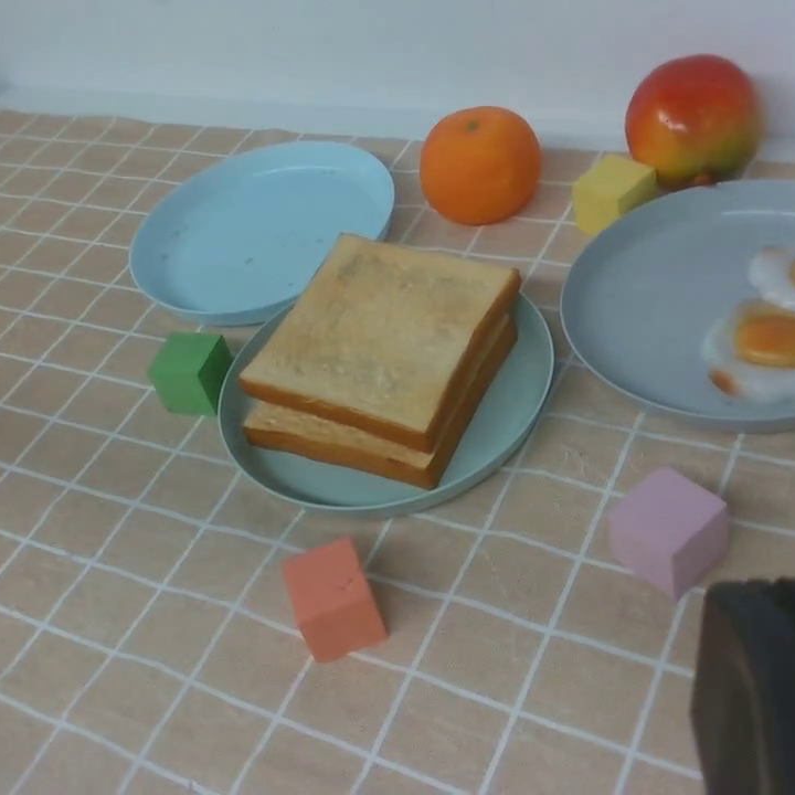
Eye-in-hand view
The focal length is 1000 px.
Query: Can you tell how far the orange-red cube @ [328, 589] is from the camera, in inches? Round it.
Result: 17 inches
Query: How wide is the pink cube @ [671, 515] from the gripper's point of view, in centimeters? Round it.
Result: 5 centimeters
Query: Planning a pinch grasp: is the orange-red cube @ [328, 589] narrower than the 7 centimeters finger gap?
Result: yes
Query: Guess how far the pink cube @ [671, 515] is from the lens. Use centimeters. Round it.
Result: 42 centimeters
